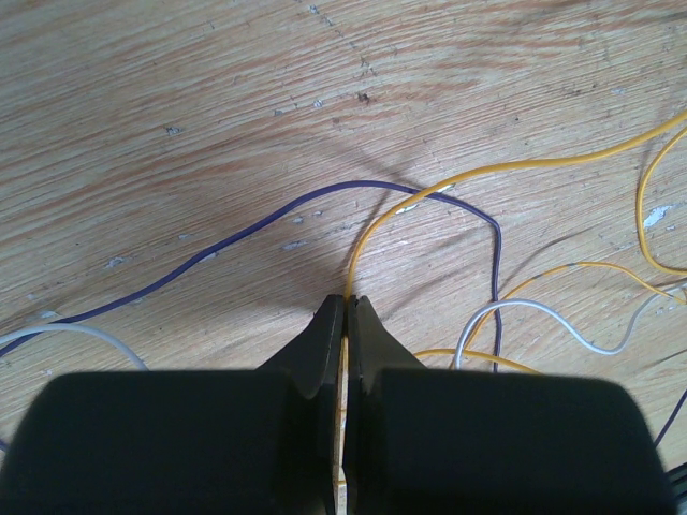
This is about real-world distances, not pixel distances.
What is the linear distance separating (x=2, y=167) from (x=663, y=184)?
0.227 metres

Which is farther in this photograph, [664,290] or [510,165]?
[664,290]

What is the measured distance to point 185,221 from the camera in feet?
0.409

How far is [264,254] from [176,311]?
0.035m

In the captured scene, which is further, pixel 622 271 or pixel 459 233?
pixel 622 271

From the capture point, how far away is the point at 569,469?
0.029m

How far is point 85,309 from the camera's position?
0.424ft

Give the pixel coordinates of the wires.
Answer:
(515,165)

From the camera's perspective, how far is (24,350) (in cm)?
13.0

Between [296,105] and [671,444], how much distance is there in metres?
0.347

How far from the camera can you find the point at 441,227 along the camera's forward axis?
151 millimetres

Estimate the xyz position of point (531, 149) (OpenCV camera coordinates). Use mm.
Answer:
(65, -38, 145)

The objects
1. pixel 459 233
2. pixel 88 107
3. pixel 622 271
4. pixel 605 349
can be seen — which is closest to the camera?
pixel 88 107

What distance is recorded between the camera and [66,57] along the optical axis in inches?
3.87

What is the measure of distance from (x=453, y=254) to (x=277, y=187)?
0.071m

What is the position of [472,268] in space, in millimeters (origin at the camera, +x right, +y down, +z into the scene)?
(50, 4, 164)

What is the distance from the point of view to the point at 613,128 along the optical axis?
150 mm

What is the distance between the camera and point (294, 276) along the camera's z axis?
5.67 inches
